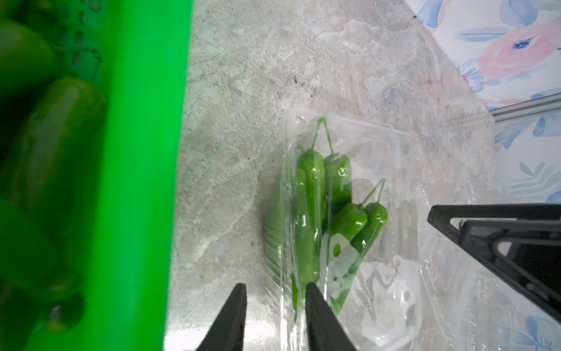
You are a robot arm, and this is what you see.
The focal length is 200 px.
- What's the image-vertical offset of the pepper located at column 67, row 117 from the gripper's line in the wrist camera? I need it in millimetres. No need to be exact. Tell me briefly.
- Estimate: 71 millimeters up.
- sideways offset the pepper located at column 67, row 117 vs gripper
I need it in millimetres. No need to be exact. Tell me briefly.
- It comes to 93 millimeters to the left.
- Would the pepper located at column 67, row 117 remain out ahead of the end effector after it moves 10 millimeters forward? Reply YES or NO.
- YES
